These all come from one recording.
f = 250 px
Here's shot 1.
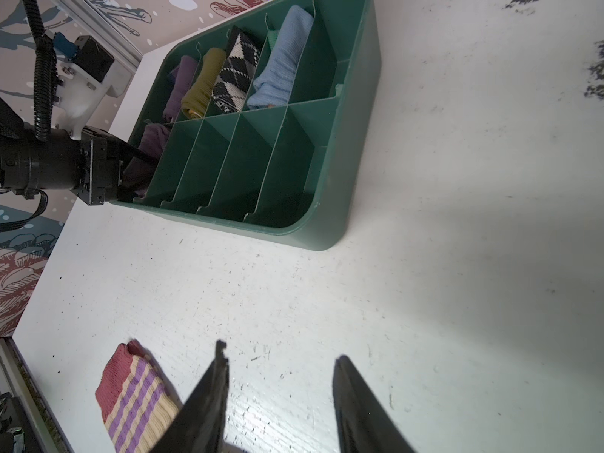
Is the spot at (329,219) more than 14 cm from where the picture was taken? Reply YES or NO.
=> YES
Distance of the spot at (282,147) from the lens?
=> Somewhere near 23.1 cm.
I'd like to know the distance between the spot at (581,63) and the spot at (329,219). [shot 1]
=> ~21.5 cm
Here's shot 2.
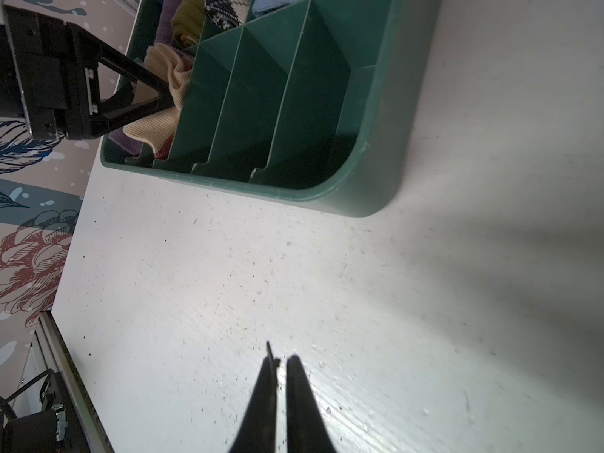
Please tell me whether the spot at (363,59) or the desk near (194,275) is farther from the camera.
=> The desk near (194,275) sits farther back.
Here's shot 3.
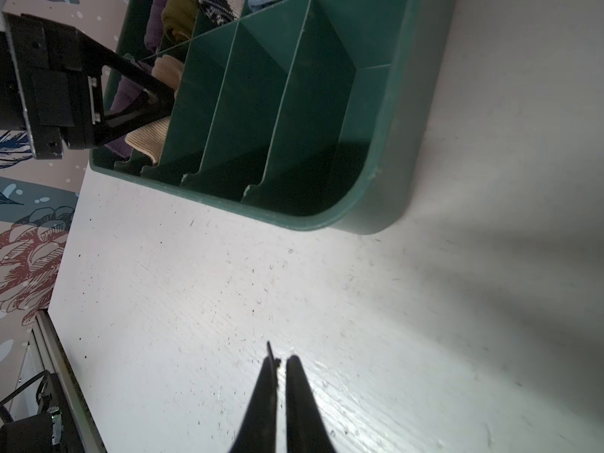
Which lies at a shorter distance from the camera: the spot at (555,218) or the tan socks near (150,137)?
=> The spot at (555,218) sits closer.
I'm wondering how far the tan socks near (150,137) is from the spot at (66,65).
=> 8.3 cm or so.
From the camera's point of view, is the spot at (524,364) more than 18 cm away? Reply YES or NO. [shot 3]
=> NO
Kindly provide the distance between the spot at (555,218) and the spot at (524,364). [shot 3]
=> The distance is about 6.3 cm.
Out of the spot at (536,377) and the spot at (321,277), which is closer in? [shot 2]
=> That would be the spot at (536,377).
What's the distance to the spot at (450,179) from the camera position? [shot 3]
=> It's 14.7 cm away.
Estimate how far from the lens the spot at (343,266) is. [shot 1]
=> Looks like 23.3 cm.
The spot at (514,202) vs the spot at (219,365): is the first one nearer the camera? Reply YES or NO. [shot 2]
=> YES
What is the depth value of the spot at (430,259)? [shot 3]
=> About 14.7 cm.
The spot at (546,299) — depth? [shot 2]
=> It's 13.0 cm away.
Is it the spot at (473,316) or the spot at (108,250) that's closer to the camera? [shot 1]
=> The spot at (473,316) is the nearer one.
